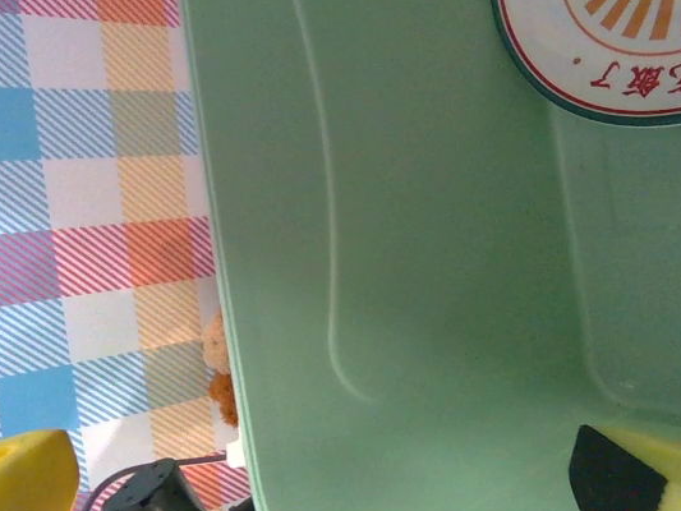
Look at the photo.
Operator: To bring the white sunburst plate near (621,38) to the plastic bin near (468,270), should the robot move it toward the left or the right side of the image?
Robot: left
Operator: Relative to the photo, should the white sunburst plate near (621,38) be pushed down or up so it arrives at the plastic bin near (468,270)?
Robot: down
